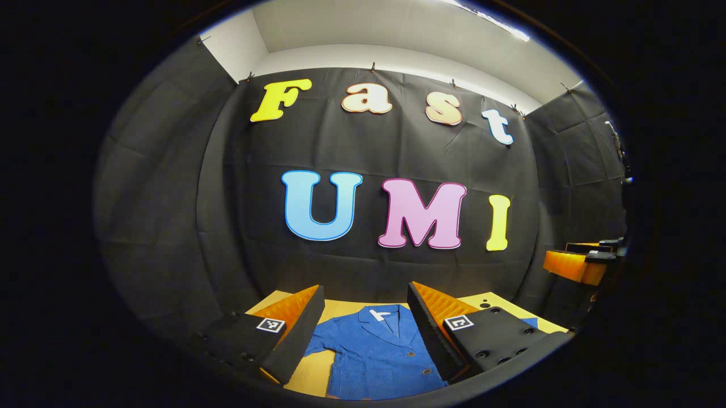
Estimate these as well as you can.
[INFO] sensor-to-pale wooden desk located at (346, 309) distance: 69.2 cm
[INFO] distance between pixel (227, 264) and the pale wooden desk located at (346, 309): 63.0 cm
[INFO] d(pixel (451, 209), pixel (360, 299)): 62.1 cm
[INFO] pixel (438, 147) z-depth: 70.6 cm
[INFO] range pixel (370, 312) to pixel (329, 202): 56.1 cm
